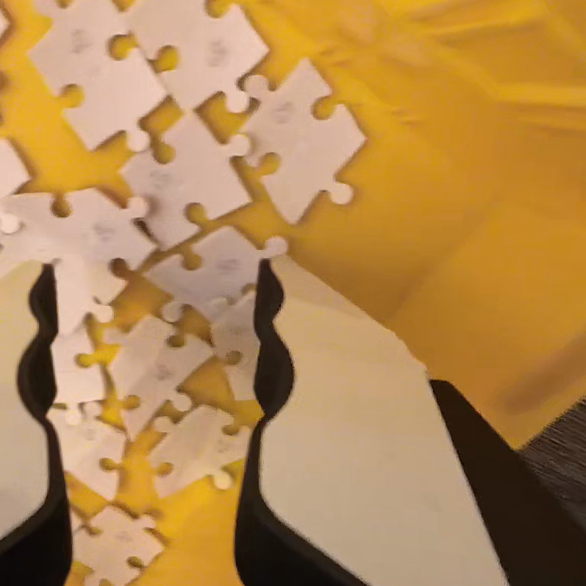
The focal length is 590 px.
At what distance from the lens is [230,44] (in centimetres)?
14.3

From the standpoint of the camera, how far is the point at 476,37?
9.8 centimetres

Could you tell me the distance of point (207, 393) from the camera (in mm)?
179

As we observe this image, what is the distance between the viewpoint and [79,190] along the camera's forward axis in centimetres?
14.8

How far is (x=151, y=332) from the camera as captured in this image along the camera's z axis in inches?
6.56

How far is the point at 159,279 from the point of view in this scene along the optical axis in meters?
0.162

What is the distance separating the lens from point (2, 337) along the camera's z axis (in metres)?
0.091

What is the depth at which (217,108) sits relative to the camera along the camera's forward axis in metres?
0.150

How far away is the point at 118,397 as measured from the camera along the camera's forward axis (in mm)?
173
